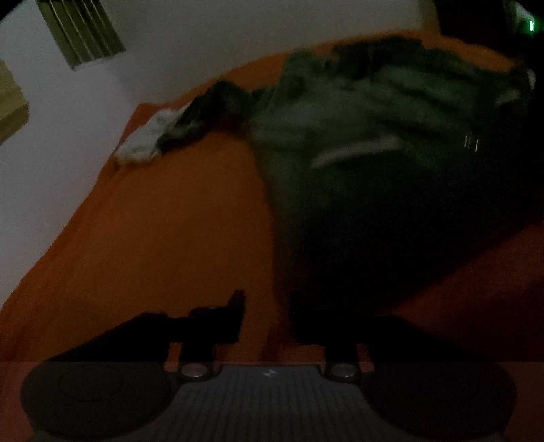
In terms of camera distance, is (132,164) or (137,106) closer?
(132,164)

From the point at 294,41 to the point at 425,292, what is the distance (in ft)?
4.292

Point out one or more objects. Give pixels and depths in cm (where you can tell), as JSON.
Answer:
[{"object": "orange bedsheet", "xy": [152, 221], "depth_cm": 37.4}, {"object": "small black-and-white cloth", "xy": [160, 130], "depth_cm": 65.5}, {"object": "white wall", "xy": [204, 40], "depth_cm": 97.4}, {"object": "slatted vent", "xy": [81, 30]}, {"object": "dark green jacket", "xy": [357, 142], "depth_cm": 28.4}]

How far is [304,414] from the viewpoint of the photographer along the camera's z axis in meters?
0.046

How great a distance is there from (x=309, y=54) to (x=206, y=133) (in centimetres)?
35.4

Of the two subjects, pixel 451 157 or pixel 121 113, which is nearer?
pixel 451 157

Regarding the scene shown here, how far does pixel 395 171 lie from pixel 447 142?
0.323 feet

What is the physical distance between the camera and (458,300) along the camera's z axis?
162mm

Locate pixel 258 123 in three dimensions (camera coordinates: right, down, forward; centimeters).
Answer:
(-2.6, -18.7, 40.8)

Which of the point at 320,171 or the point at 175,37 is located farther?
the point at 175,37

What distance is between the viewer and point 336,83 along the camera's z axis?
45.4 cm

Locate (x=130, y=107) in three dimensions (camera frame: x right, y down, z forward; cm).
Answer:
(-69.0, -60.3, 97.4)

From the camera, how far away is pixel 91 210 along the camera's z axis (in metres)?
0.527

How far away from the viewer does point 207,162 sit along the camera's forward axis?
1.428 ft

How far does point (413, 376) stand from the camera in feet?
0.175

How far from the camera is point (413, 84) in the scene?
36.2 cm

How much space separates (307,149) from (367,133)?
0.081m

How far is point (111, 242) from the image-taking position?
385 millimetres
